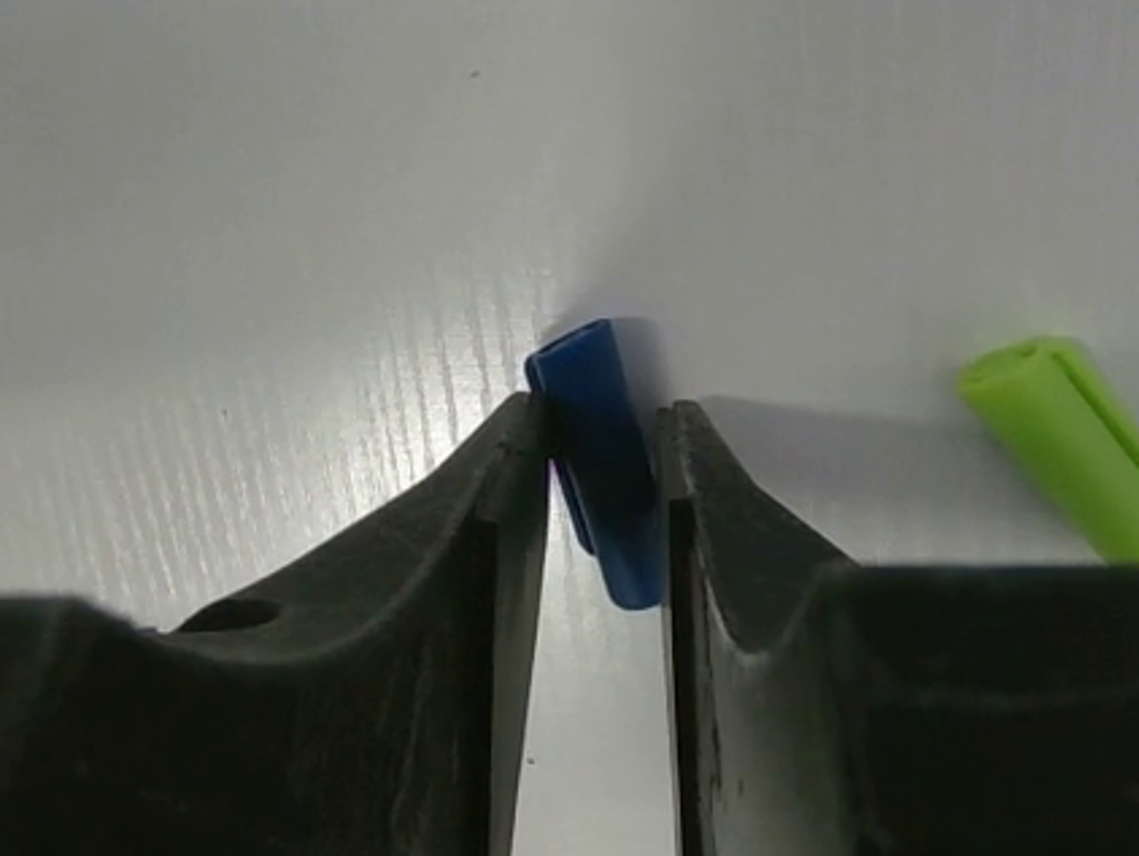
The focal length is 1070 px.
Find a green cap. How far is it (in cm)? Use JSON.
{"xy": [1045, 403], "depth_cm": 13.5}
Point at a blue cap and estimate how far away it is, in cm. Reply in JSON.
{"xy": [603, 465], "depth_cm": 14.8}
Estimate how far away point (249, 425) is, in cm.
16.1
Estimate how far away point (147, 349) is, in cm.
16.0
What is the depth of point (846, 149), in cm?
13.6
